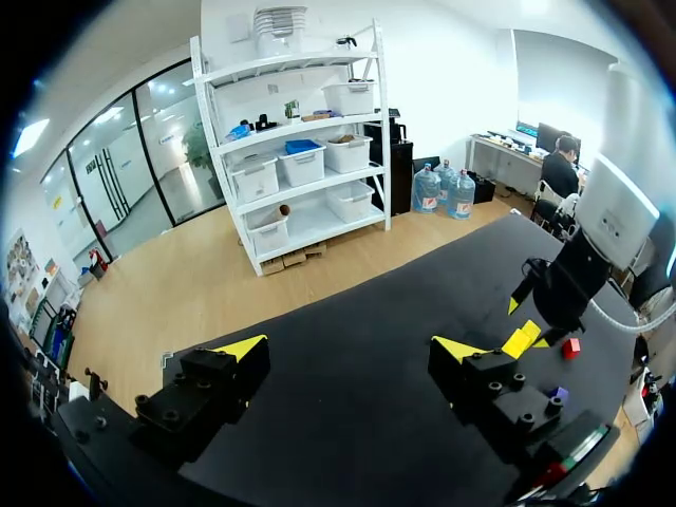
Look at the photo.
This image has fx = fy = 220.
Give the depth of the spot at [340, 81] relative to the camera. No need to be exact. The spot at [340, 81] sits about 1.35 m away.
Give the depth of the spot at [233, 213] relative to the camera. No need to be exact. The spot at [233, 213] sits about 1.21 m away.
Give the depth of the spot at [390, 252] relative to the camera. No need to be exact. The spot at [390, 252] sits about 1.61 m away.
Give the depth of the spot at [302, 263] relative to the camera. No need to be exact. The spot at [302, 263] sits about 1.60 m away.
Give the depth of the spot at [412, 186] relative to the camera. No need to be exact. The spot at [412, 186] sits about 1.92 m away.
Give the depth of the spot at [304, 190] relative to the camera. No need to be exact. The spot at [304, 190] sits about 1.34 m away.
